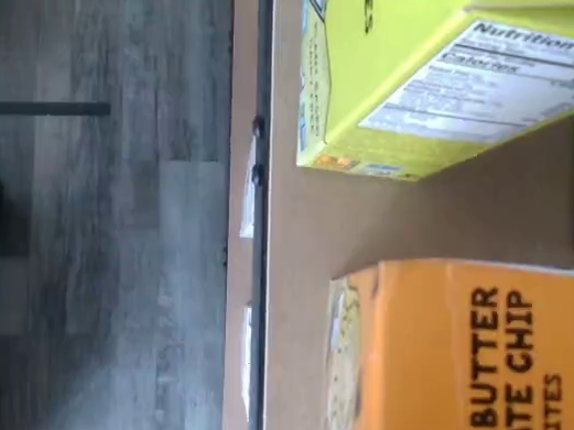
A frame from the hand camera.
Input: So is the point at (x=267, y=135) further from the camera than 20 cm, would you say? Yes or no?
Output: Yes.
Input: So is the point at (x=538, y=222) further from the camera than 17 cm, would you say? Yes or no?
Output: Yes.
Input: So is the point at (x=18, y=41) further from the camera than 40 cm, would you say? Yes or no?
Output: Yes.
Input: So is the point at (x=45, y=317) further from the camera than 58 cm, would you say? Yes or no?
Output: Yes.
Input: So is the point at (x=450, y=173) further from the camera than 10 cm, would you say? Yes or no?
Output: Yes.
